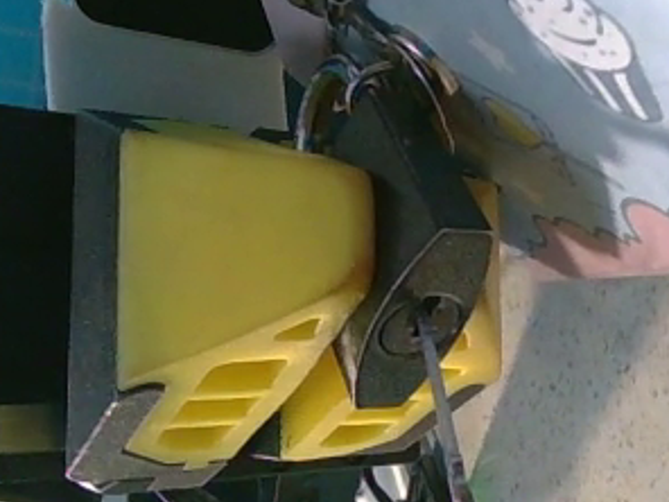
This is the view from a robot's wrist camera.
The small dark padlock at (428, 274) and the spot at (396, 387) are 3 centimeters apart.
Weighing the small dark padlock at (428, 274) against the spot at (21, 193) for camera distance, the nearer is the small dark padlock at (428, 274).
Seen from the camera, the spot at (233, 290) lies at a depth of 11 centimeters.
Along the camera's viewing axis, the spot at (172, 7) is 18 centimeters out.
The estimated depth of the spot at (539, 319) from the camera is 38 centimeters.
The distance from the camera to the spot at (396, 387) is 13 centimeters.
